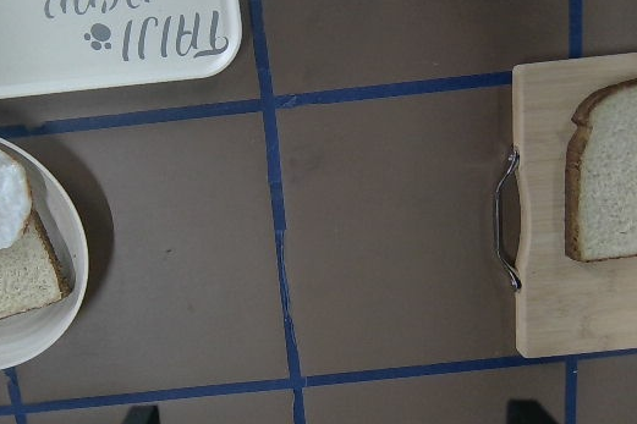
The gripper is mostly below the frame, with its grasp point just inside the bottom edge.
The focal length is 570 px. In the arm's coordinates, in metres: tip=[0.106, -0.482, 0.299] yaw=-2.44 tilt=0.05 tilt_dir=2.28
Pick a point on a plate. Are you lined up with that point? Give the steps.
Plate: at (4, 343)
Spot straight below the gripper: (302, 221)
Gap right in the picture ≈ -0.250 m
Gap up in the picture ≈ -0.098 m
Picture right, in the arm's axes = (cos(yaw), sin(yaw)) = (cos(-2.44), sin(-2.44)) = (-0.764, -0.645)
Picture up, in the arm's axes = (-sin(yaw), cos(yaw)) = (0.645, -0.764)
Move = gap right * picture right + gap up * picture up = -0.250 * (-0.764, -0.645) + (-0.098) * (0.645, -0.764) = (0.128, 0.236) m
Target = tip + move = (0.106, -0.482) + (0.128, 0.236) = (0.234, -0.246) m
Length of the move = sqrt(0.128^2 + 0.236^2) = 0.268 m
Lined up (within 0.02 m)? 0.268 >= 0.02, so no
